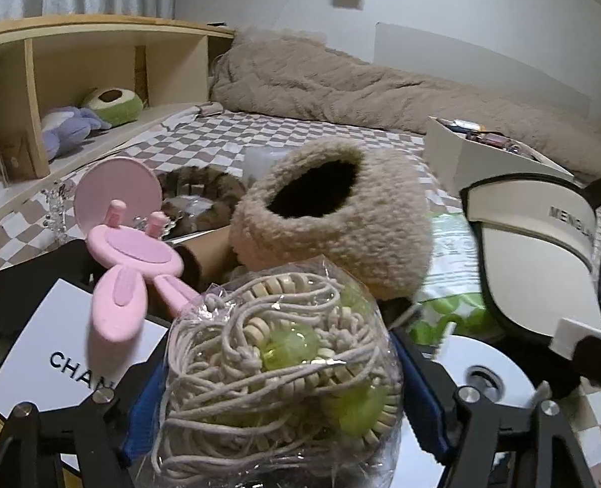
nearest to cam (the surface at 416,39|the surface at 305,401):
surface at 305,401
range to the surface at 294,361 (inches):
3.1
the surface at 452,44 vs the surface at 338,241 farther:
surface at 452,44
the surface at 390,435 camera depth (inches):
3.2
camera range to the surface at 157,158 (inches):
20.6
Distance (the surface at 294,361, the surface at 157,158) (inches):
21.8
